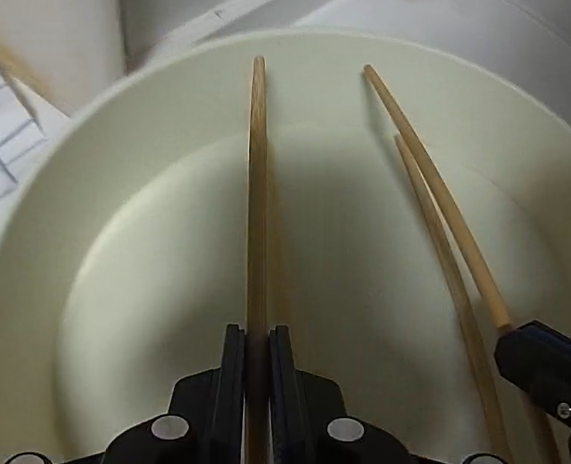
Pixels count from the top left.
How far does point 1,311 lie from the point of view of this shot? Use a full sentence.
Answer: The z-distance from the camera to point 1,311 is 12.9 centimeters.
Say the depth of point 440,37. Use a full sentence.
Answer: The depth of point 440,37 is 36.8 centimeters.
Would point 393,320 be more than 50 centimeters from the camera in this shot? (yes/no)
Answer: No
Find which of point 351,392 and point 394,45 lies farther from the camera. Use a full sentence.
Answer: When point 351,392 and point 394,45 are compared by camera distance, the farther is point 394,45.
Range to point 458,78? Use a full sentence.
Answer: The distance from the camera to point 458,78 is 22.1 centimeters.
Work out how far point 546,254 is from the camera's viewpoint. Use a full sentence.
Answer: Point 546,254 is at a depth of 23.1 centimeters.
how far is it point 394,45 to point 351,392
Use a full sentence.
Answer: The straight-line distance between point 394,45 and point 351,392 is 16.6 centimeters.
